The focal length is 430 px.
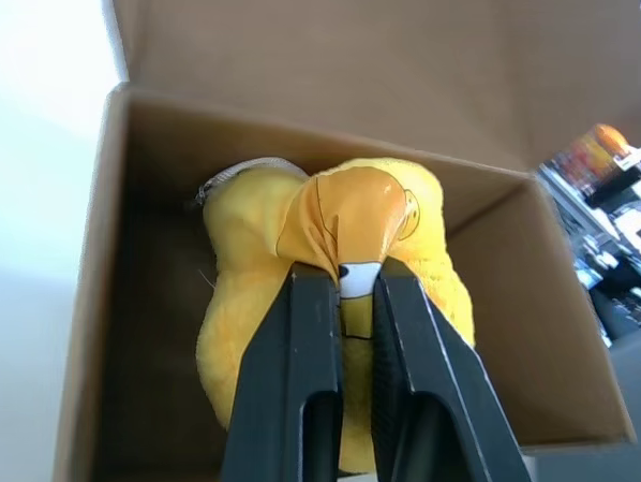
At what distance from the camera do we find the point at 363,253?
0.080 m

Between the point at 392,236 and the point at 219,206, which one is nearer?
the point at 392,236

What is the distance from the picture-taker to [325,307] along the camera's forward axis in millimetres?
69

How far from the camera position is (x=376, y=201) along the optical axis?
8.5cm

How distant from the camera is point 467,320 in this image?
115mm

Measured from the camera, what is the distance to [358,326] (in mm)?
78

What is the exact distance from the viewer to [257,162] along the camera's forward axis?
0.132 meters

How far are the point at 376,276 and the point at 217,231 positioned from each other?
0.188 ft

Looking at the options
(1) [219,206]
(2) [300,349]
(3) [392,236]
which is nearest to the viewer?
(2) [300,349]

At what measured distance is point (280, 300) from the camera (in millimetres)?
74

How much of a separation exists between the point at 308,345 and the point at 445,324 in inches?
0.92

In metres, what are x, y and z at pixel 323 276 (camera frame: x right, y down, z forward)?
(0.000, 0.006, 0.076)

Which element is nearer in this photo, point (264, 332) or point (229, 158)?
point (264, 332)

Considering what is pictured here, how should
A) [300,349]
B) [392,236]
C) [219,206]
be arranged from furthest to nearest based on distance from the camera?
[219,206] → [392,236] → [300,349]

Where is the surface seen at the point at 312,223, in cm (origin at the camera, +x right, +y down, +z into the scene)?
(-0.2, -0.3, 8.5)

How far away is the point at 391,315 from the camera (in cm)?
6.8

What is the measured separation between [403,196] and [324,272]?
1.00 inches

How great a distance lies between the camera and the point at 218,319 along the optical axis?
104 mm

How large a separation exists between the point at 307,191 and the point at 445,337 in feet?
0.134

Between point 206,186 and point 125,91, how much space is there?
0.033 meters

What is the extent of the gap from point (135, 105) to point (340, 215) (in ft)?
0.226

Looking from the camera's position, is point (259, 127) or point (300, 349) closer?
point (300, 349)

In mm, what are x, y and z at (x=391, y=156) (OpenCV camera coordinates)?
(24, -28, 142)
